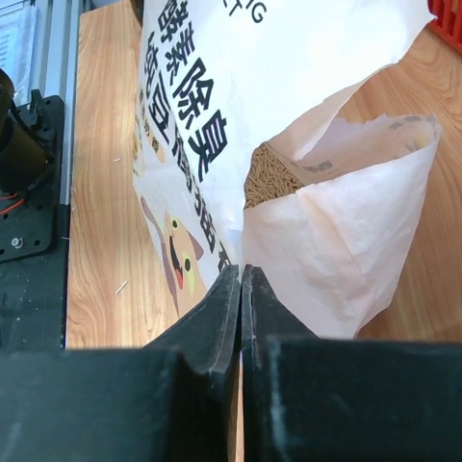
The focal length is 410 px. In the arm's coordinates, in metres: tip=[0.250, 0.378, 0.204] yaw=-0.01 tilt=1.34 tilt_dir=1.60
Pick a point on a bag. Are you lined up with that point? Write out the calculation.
Bag: pixel (254, 66)
Spot straight below the gripper: (283, 359)
Error right in the image: about 0.019 m (measured in the arm's xy plane; from this camera angle, the point appears left of the landing spot)
Error up in the image: about 0.060 m
Image right, in the arm's axes = (cos(yaw), sin(yaw)) = (cos(-0.01), sin(-0.01)) = (1.000, -0.010)
Image up, in the arm's axes = (-sin(yaw), cos(yaw)) = (0.010, 1.000)
Move = error right * image right + error up * image up = 0.019 * (1.000, -0.010) + 0.060 * (0.010, 1.000) = (0.020, 0.060) m
Goal = tip + move = (0.250, 0.378) + (0.020, 0.060) = (0.270, 0.438) m
Distance to move = sqrt(0.020^2 + 0.060^2) = 0.063 m
Lined up (within 0.02 m)? 0.063 >= 0.02, so no
